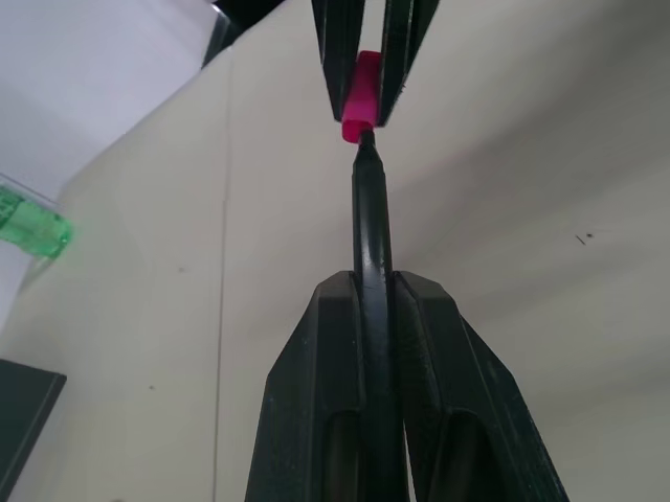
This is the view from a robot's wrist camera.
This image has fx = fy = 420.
Query: Need the camera-distance difference: the marker located at (369, 219) minus pixel (319, 375). Answer in millimeters. Digits only.
Result: 37
Query: Need the camera-distance difference: pixel (571, 245) minus pixel (440, 294). Answer in millimeters. Digits only.
Result: 96
Query: Need the camera-distance difference: pixel (213, 387) minus pixel (393, 15). Answer in millimeters. Digits only.
Result: 162
Query: Need the camera-distance difference: pixel (42, 402) minus pixel (389, 327). Answer in millimeters. Digits only.
Result: 276
Query: How much is the distance from pixel (319, 375) to the marker located at (369, 219)? Answer in millimeters. Digits only.
Result: 47
Query: Work out how far pixel (440, 294) is from pixel (213, 387). Answer in millimeters. Digits only.
Result: 223
